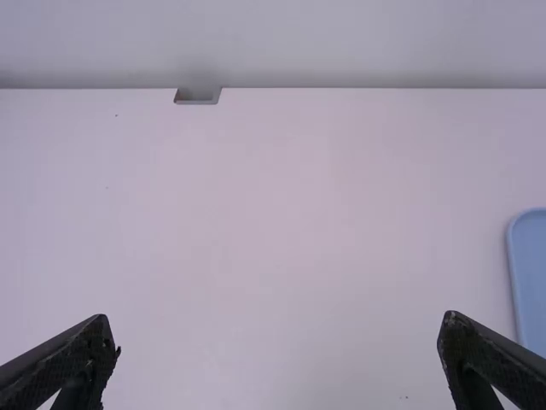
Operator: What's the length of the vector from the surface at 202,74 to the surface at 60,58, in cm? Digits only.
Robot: 21.2
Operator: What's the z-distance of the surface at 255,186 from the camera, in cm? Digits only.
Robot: 38.3
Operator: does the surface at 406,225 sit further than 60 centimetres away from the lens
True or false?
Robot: False.
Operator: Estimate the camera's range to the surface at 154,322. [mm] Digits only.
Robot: 323
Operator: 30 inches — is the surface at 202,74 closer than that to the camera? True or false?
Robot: True.
